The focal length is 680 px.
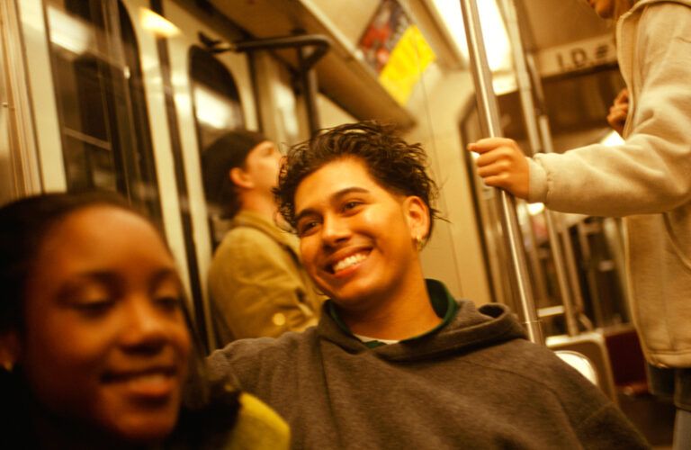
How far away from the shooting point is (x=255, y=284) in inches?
94.3

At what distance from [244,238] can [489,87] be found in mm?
1208

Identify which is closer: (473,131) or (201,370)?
(201,370)

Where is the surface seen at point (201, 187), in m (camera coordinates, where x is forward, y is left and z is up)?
(2.77, 0.59, 0.15)

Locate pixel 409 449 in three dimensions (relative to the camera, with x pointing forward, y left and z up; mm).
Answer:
(1216, -116, -404)

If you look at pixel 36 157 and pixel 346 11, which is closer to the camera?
pixel 36 157

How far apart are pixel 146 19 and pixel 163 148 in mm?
493

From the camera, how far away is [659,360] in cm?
147

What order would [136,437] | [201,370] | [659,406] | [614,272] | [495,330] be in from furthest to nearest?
1. [614,272]
2. [659,406]
3. [495,330]
4. [201,370]
5. [136,437]

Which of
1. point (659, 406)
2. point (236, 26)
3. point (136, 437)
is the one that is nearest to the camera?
point (136, 437)

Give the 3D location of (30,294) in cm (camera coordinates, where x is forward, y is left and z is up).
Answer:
(79, 37, -8)

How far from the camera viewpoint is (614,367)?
19.3 ft

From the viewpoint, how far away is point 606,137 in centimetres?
183

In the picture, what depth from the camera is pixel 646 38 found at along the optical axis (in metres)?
1.46

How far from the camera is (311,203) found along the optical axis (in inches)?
58.3

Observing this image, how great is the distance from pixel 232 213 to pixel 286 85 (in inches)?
42.7

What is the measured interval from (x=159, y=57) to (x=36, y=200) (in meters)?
1.68

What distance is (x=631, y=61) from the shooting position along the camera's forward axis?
1543 mm

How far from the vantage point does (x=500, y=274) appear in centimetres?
200

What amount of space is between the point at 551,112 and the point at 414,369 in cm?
245

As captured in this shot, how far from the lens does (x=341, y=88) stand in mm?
3658

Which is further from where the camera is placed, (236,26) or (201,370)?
(236,26)

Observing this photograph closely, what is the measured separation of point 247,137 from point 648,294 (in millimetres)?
1853
